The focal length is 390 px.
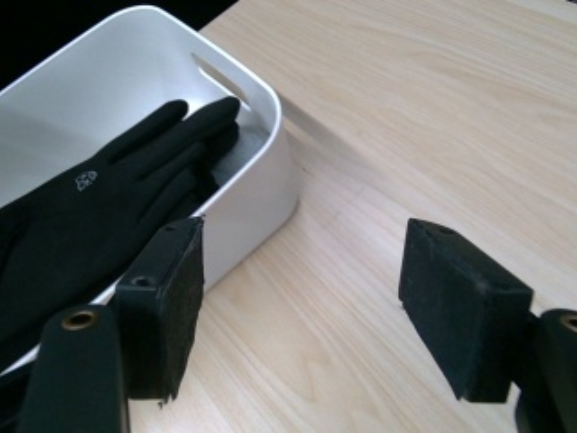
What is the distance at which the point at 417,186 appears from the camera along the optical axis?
0.936ft

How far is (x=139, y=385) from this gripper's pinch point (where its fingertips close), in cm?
5.7

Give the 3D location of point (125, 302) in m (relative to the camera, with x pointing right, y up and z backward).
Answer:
(-0.029, -0.015, -0.067)

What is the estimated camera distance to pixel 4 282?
0.636 feet

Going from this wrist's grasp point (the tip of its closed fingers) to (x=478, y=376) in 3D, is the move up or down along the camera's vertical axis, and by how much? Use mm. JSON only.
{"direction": "down", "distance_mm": 24}

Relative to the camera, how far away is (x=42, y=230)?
210 millimetres

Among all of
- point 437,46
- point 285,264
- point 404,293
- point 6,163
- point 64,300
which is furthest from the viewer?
point 437,46

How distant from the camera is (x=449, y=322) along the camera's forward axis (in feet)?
0.275

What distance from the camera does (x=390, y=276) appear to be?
259 millimetres

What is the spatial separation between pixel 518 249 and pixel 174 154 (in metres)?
0.218

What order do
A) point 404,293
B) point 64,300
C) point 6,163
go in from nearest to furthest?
point 404,293
point 64,300
point 6,163

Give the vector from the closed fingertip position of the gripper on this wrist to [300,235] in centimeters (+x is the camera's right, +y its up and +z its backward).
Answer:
(0.6, -0.7, -17.2)

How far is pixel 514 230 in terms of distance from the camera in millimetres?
259

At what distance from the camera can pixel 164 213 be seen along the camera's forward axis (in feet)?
0.644

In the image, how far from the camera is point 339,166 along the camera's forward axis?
1.005ft

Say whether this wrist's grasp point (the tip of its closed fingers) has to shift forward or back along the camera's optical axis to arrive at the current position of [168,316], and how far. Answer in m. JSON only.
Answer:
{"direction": "back", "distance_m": 0.042}

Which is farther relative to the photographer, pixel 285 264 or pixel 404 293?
pixel 285 264

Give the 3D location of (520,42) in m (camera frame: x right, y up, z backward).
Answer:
(0.189, 0.142, -0.330)

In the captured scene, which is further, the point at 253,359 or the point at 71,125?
the point at 71,125

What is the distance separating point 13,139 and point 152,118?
147 millimetres

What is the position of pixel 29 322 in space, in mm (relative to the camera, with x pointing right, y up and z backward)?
(-127, -52, -184)

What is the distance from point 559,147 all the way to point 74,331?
31.7 centimetres

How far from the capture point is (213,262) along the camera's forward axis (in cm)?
24.6

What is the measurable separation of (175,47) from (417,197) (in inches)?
8.60

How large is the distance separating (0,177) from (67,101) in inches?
3.31

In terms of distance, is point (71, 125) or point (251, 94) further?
point (71, 125)

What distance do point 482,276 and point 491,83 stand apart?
11.58 inches
